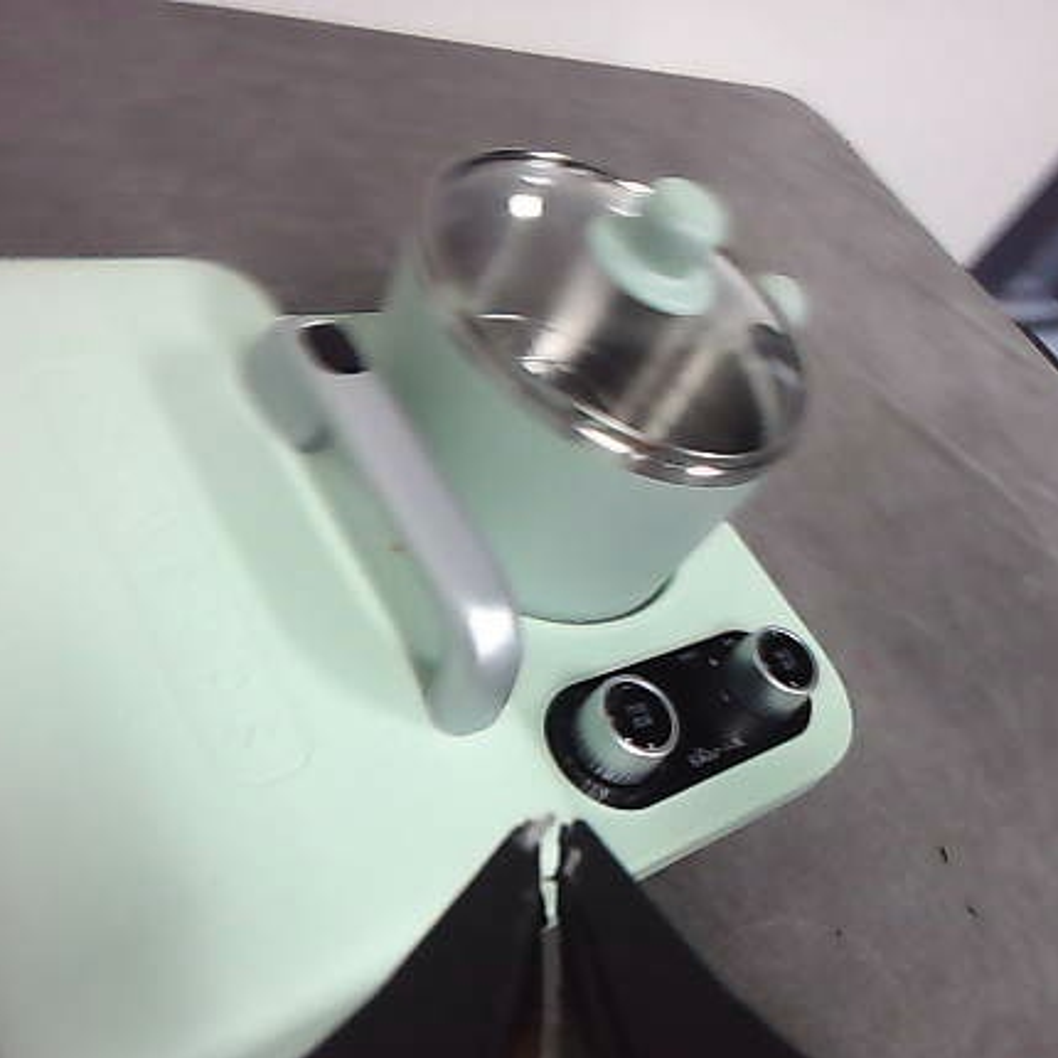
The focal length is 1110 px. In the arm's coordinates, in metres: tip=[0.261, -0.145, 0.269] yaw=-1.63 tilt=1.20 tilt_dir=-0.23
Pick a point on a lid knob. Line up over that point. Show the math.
Lid knob: pixel (655, 252)
Where the gripper would land: below the image
Error right in the image ≈ 0.060 m
Error up in the image ≈ 0.277 m
Image right, in the arm's axes = (cos(yaw), sin(yaw)) = (cos(-1.63), sin(-1.63)) = (-0.059, -0.998)
Image up, in the arm's axes = (-sin(yaw), cos(yaw)) = (0.998, -0.059)
Move = error right × image right + error up × image up = 0.060 × (-0.059, -0.998) + 0.277 × (0.998, -0.059) = (0.273, -0.076) m
New position = tip + move = (0.261, -0.145) + (0.273, -0.076) = (0.534, -0.221) m
Distance to move = √(0.273² + (-0.076)²) = 0.283 m
Lined up to begin with (within 0.02 m)? 0.283 ≥ 0.02, so no
